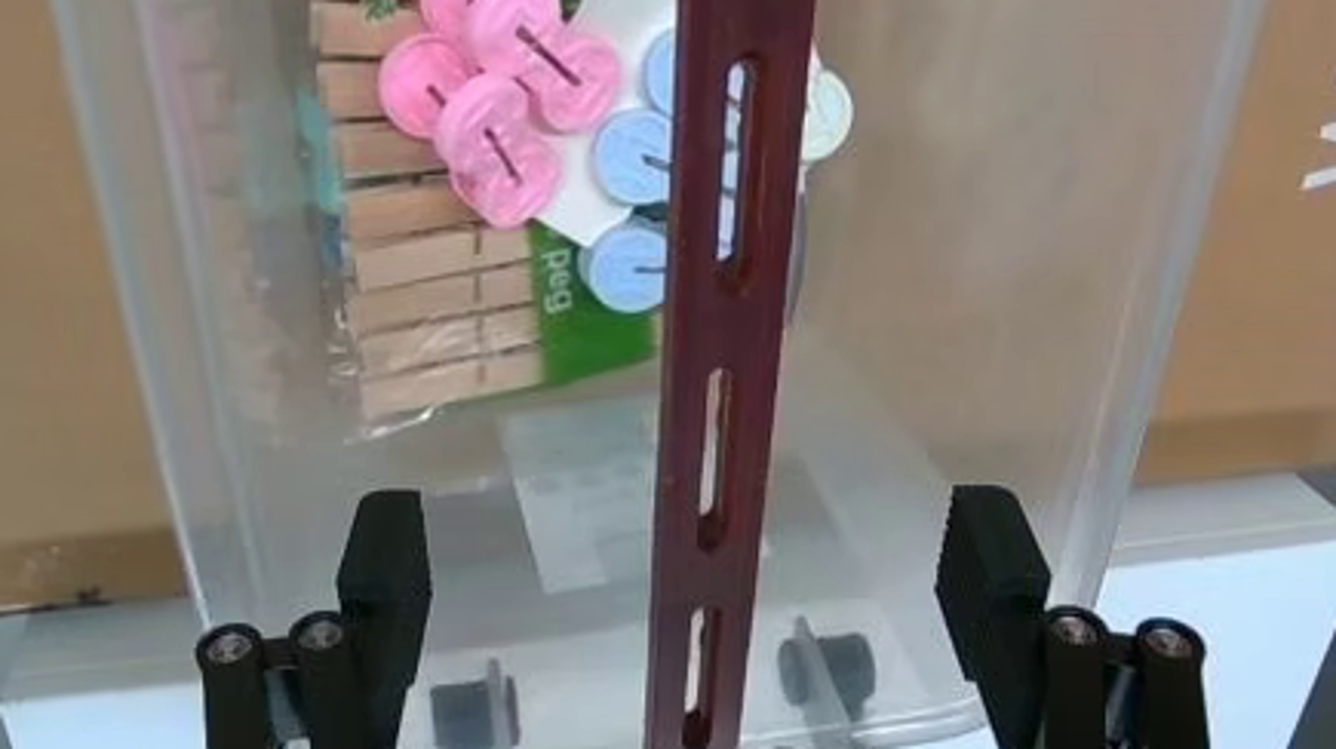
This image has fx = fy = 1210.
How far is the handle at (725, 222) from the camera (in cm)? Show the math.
Actual size ~ 1.9 cm
Opposite edges: (671, 220), (794, 226)
Size in the image = sqrt((794 - 671)**2 + (226 - 220)**2) = 123 px
Distance = focal length * actual size / size in the image = 1210 * 1.9 / 123 = 18.7 cm
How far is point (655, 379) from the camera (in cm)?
36.4
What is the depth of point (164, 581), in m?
0.407
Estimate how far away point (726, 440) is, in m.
0.202
